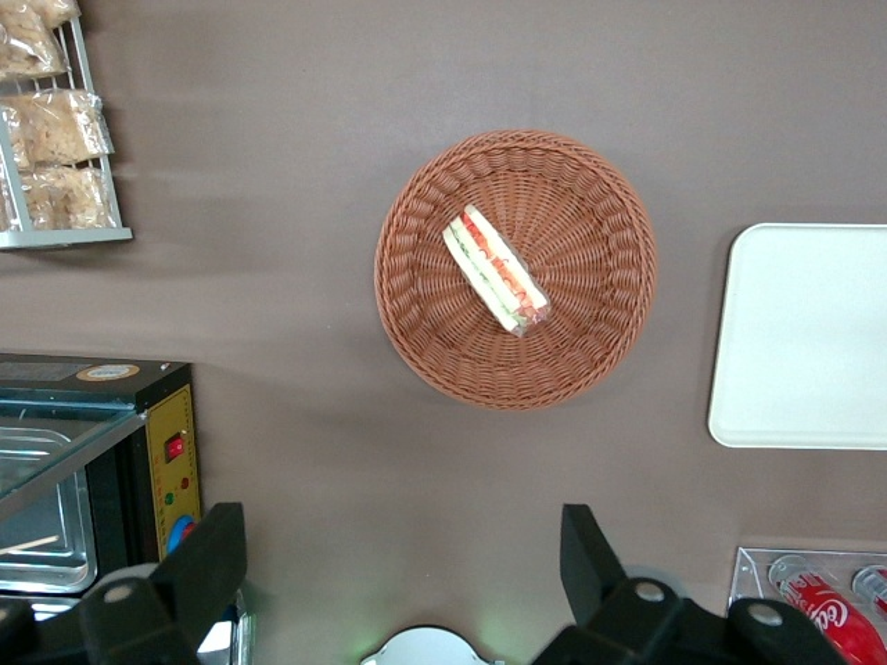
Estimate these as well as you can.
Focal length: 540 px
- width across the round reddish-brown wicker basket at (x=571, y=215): 28.9 cm
